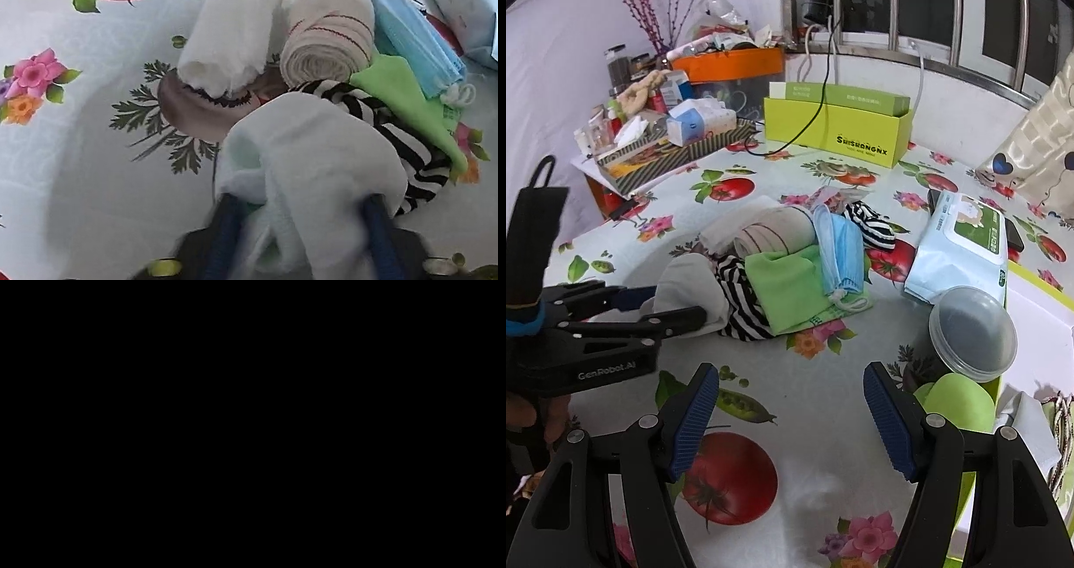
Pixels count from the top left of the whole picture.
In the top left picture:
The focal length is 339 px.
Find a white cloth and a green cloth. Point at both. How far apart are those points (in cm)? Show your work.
White cloth: at (317, 144), depth ≈ 10.5 cm
Green cloth: at (402, 92), depth ≈ 15.3 cm
Difference across the image ≈ 4.7 cm
Depth difference = 15.3 - 10.5 = 4.8 cm
Straight-line distance = sqrt(difference across the image^2 + depth difference^2) = sqrt(4.7^2 + 4.8^2) = 6.7 cm
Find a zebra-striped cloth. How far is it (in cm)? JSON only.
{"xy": [404, 141], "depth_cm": 13.7}
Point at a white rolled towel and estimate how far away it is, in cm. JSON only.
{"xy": [226, 35], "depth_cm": 16.7}
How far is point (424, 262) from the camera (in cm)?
7.8
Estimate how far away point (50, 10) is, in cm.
18.3
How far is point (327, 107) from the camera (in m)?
0.11
